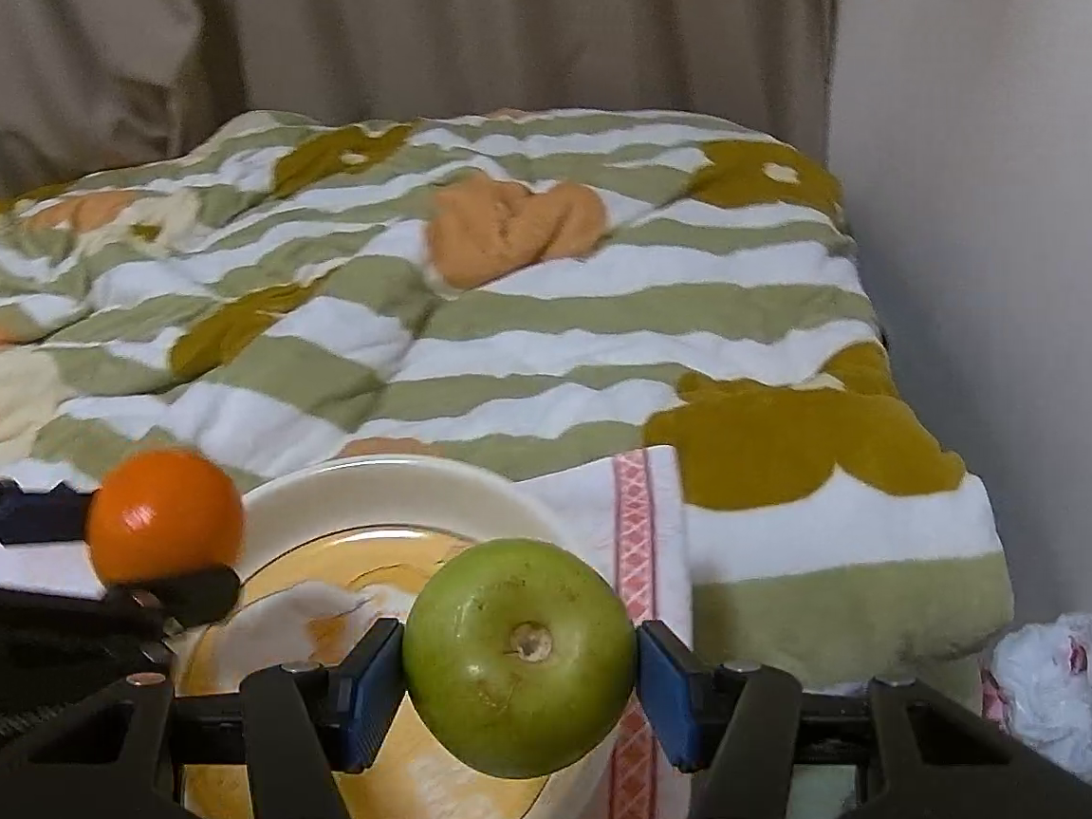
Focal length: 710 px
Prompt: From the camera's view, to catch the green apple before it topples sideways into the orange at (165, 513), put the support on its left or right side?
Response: left

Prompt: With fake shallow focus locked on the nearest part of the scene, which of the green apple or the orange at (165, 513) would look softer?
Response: the orange

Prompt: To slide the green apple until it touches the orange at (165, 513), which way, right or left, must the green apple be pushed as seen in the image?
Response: left

